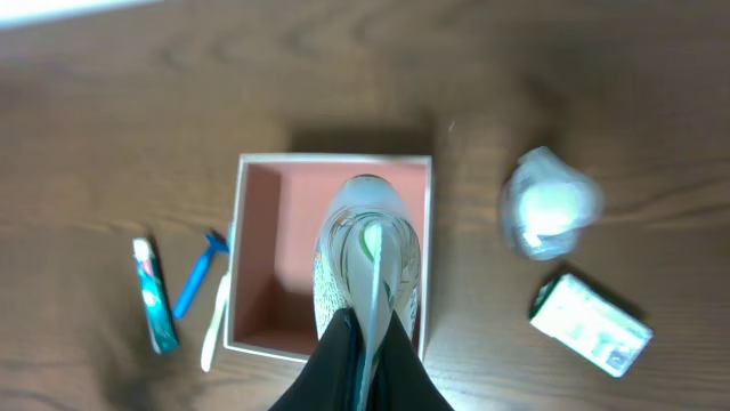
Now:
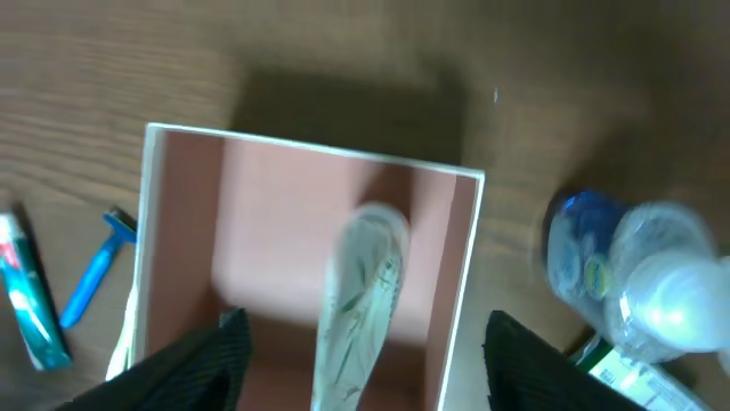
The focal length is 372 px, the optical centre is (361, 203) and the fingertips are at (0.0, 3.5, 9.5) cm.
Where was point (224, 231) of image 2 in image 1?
[281, 236]
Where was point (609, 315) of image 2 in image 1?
[524, 234]
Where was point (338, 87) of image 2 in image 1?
[350, 132]
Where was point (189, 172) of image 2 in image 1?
[261, 193]
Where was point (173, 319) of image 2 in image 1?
[248, 301]
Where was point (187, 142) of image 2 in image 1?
[260, 173]
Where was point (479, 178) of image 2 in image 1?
[426, 162]
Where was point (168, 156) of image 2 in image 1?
[249, 180]
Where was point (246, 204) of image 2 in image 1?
[296, 216]
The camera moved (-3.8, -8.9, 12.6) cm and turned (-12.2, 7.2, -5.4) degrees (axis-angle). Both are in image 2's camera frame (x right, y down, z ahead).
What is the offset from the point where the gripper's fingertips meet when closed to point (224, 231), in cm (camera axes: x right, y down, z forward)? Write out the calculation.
Same point in image 1: (281, 236)
Lens distortion: small
Without the rotation = (281, 236) rotated by (12.2, -7.2, 5.4) degrees = (231, 146)
Shift in y = 146 - 231 = -85 px
Pixels from centre = 146 - 203 = -57 px
Depth = (focal length * move down - pixels from centre * move ahead) / shift = (372 * (-8.9) - (-57) * 12.6) / (-85) = (-3310.8 - (-718.2)) / (-85) = -2592.6 / (-85) = 30.5 cm
Right of the camera = (x - centre x) * depth / focal length = (224 - 361) * 30.5 / 372 = -11.2 cm
Down from the camera = (y - centre y) * depth / focal length = (231 - 203) * 30.5 / 372 = 2.3 cm
From the fingertips = (right, down, depth) - fingertips = (-11.2, 2.3, 30.5) - (0.0, 3.5, 9.5) = (-11.2, -1.2, 21.0) cm
Between the fingers? no
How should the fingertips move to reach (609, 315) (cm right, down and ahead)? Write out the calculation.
Same point in image 1: (524, 234)
Lens distortion: small
Without the rotation = (524, 234) rotated by (12.2, -7.2, 5.4) degrees = (471, 167)
Shift in y = 167 - 315 = -148 px
Pixels from centre = 167 - 203 = -36 px
Depth = (focal length * move down - pixels from centre * move ahead) / shift = (372 * (-8.9) - (-36) * 12.6) / (-148) = (-3310.8 - (-453.6)) / (-148) = -2857.2 / (-148) = 19.3 cm
Right of the camera: about 13.1 cm
Down from the camera: about 5.9 cm
From the fingertips = (right, down, depth) - fingertips = (13.1, 5.9, 19.3) - (0.0, 3.5, 9.5) = (13.1, 2.4, 9.8) cm
Between the fingers? no
